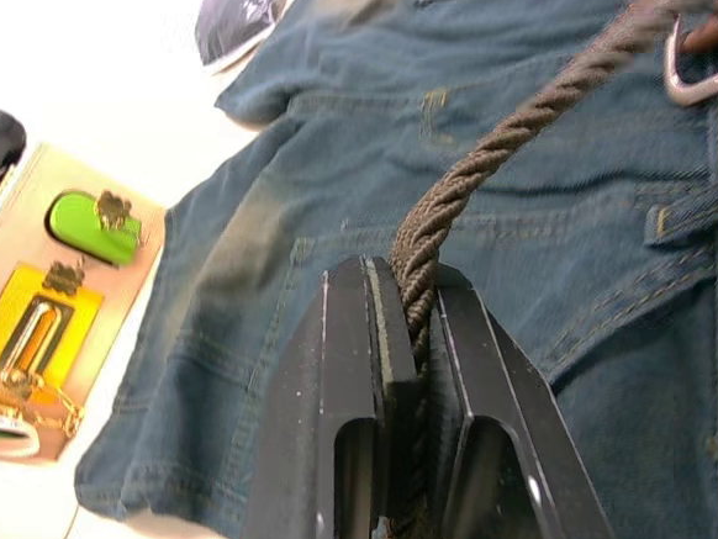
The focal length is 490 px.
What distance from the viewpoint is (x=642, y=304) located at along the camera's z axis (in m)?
0.145

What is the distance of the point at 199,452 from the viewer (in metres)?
0.268

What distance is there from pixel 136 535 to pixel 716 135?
347 millimetres

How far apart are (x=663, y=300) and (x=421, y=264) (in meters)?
0.102

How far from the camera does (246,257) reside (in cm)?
31.9

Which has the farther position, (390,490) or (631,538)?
(631,538)

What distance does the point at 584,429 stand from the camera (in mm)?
142

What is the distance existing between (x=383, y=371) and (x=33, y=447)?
15.58 inches

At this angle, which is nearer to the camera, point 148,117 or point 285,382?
point 285,382

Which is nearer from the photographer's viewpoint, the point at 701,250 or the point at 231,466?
the point at 701,250

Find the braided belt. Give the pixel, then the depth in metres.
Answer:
(506,147), 0.073 metres

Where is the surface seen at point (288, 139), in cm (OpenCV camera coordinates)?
(-5.3, -9.5, 35.8)

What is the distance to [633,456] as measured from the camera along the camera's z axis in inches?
5.16

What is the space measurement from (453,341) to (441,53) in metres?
0.254

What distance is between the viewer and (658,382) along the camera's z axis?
134 mm

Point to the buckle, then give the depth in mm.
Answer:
[697,74], 164 mm

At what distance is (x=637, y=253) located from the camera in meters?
0.152

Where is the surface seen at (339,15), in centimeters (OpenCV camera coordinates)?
(-1.6, -20.7, 39.6)

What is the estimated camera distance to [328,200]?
0.947ft
